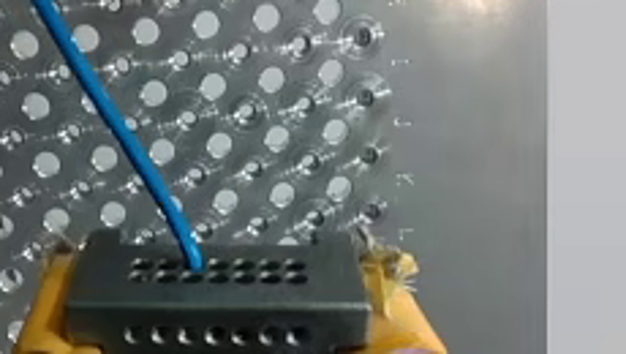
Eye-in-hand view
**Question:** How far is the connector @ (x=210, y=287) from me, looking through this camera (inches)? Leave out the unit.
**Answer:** 4.6

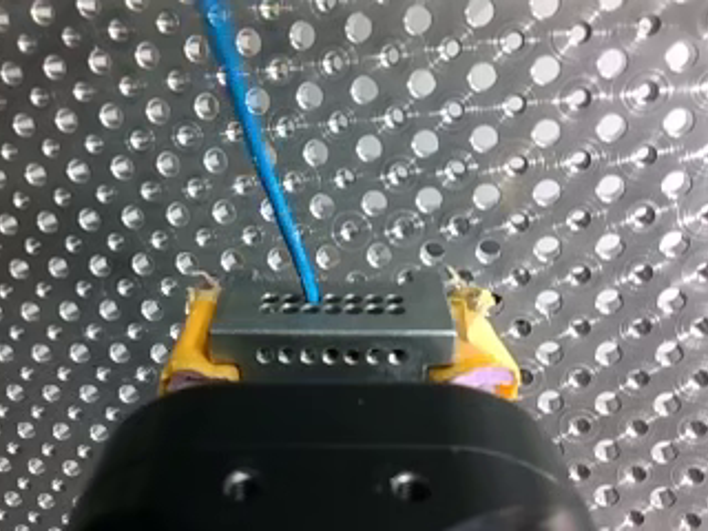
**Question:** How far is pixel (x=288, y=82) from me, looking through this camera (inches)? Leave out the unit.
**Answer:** 9.4

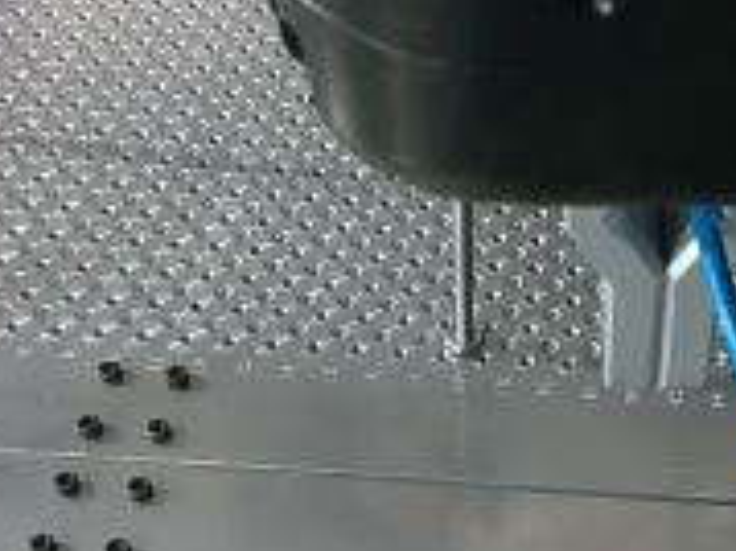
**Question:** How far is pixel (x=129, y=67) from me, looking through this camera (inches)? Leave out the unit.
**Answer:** 29.6

